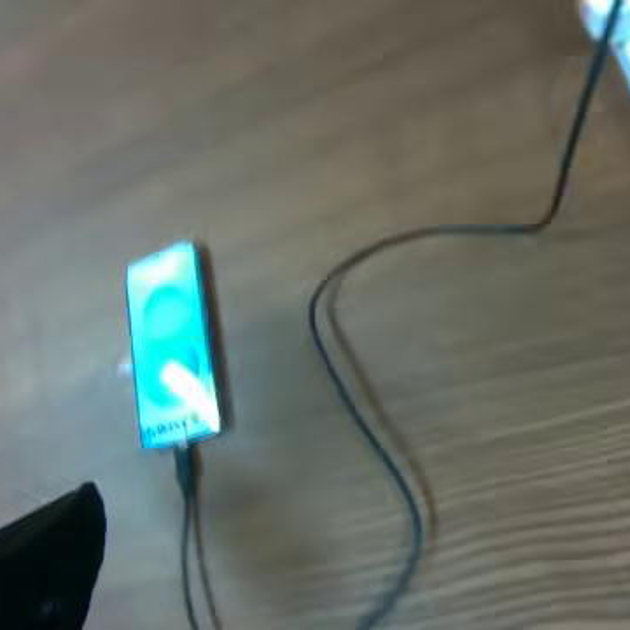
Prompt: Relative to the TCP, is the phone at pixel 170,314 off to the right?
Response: No

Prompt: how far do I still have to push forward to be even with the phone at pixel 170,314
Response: 0.308 m

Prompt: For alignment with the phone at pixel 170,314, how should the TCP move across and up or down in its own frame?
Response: Left by 0.155 m; down by 0.103 m

